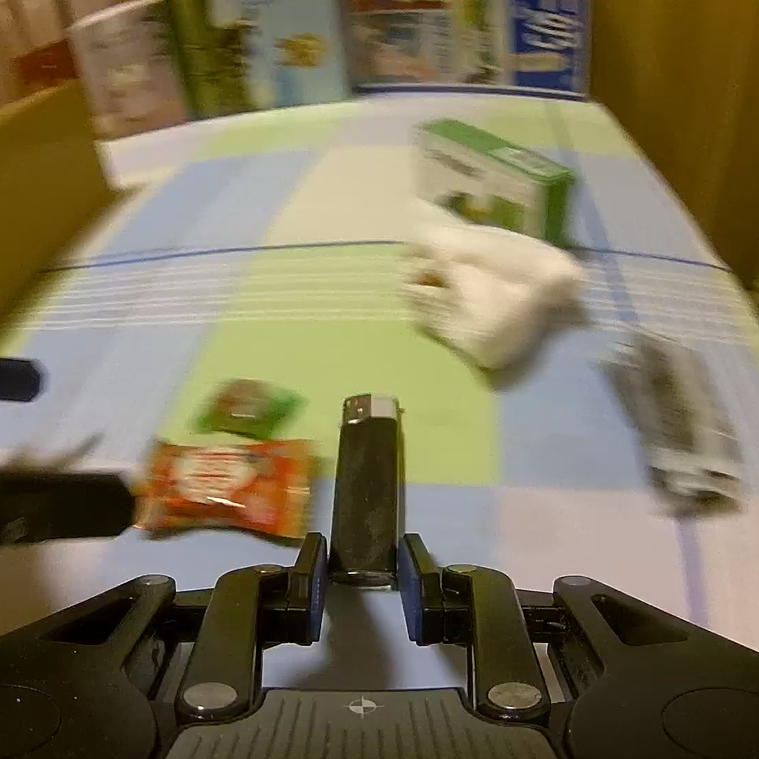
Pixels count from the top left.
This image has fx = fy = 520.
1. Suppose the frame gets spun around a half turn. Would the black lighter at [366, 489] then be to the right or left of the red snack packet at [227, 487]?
Left
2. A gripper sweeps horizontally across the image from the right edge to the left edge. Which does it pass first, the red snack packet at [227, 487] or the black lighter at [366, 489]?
The black lighter
